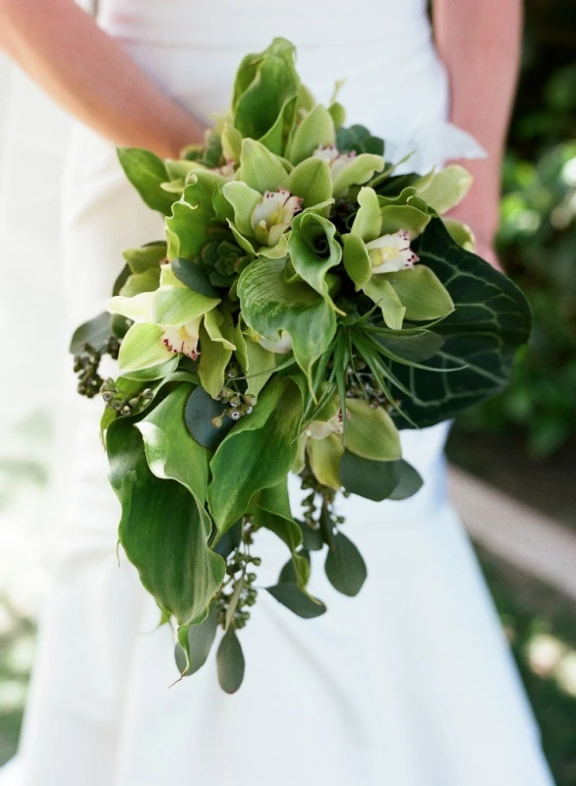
I need the width of the bridal bouquet. Round it. Answer: approximately 26 centimeters
What distance separates the dark green anthurium leaf at 464,332 from the camera? Round it. Answer: approximately 92 centimeters
how long the green orchid flower at 393,258 is? Round it. Answer: approximately 9 centimeters
Say the depth of the seeded eucalyptus stem at 238,582. Round it. Answer: approximately 81 centimeters
